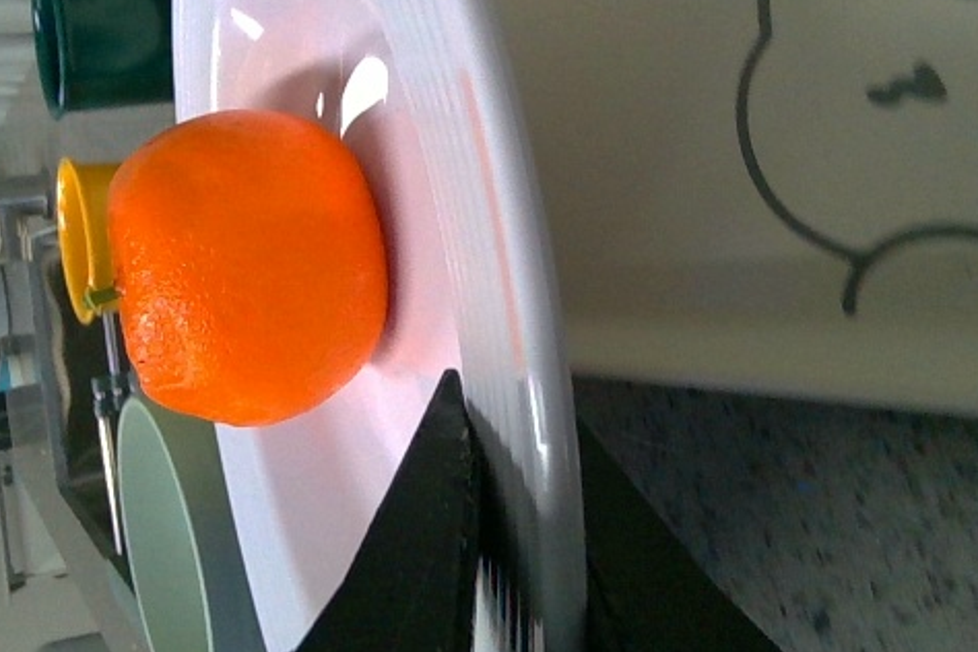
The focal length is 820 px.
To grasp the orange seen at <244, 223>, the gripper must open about 0.053 m.
